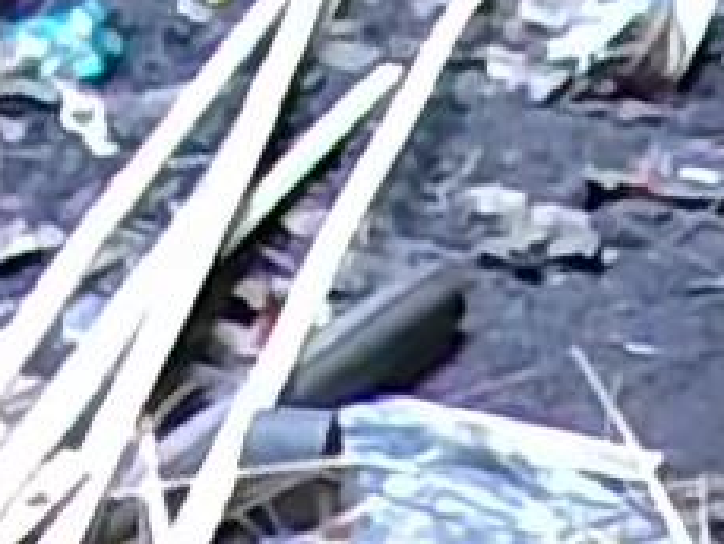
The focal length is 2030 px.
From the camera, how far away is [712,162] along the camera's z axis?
1497 mm

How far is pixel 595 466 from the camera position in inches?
45.71

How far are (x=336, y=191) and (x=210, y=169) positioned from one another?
0.308ft

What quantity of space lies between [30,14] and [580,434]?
0.714 m

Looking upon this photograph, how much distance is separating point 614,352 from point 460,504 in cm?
19.9

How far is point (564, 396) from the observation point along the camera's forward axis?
1228 mm

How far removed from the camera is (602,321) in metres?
1.300

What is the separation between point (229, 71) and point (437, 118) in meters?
0.185

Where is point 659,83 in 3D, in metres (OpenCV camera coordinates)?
(0.234, -0.148, 1.628)

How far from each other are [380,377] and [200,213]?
0.918ft

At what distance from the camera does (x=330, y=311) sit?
1303 mm

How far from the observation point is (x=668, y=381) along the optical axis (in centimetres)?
121.7

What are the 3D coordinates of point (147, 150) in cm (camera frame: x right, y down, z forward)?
(-16.2, -9.1, 152.0)

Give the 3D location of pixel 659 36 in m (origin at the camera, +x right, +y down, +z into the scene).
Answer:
(0.238, -0.189, 1.654)

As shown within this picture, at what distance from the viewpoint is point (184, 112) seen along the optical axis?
1584 mm

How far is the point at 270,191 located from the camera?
143.9cm

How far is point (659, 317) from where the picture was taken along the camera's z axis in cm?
130.1

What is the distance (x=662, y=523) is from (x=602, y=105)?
529 mm
